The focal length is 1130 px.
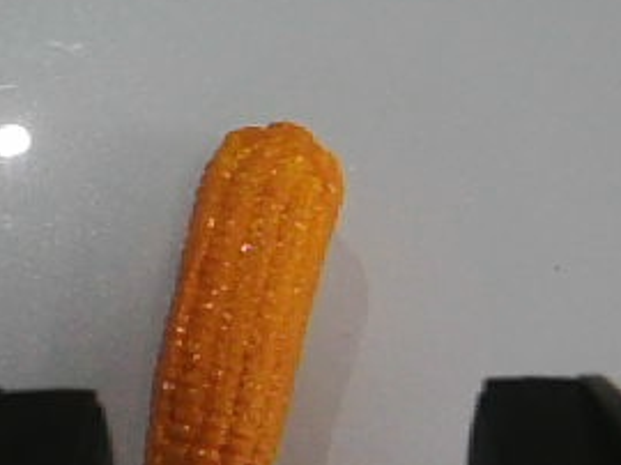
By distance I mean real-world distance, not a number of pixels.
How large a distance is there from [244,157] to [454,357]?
94mm

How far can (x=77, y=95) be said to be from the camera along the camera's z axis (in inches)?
15.96

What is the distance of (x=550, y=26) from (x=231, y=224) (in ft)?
0.538

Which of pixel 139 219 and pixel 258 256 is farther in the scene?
pixel 139 219

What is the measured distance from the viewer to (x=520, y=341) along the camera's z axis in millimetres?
375

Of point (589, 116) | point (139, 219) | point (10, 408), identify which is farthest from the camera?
point (589, 116)

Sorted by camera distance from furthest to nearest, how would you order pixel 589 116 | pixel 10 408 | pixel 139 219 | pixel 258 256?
1. pixel 589 116
2. pixel 139 219
3. pixel 258 256
4. pixel 10 408

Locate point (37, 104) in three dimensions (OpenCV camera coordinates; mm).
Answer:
(-98, -46, 402)

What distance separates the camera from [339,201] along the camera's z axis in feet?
1.188

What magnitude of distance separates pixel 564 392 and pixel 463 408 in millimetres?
256

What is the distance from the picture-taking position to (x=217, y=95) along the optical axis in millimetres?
409

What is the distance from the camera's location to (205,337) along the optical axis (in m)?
0.330

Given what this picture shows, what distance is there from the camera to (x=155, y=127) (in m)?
0.402

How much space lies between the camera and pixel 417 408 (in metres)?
0.364

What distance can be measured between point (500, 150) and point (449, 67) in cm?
3.8

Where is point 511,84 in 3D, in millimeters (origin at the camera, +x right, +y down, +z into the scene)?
(74, -55, 419)

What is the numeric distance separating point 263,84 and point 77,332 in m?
0.114

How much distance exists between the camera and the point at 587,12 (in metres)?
0.436

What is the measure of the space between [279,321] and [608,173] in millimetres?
142

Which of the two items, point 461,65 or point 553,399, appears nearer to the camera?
point 553,399

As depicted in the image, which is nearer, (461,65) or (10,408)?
(10,408)

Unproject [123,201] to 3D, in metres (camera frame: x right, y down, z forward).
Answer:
(-0.065, -0.011, 0.388)

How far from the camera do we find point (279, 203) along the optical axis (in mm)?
347
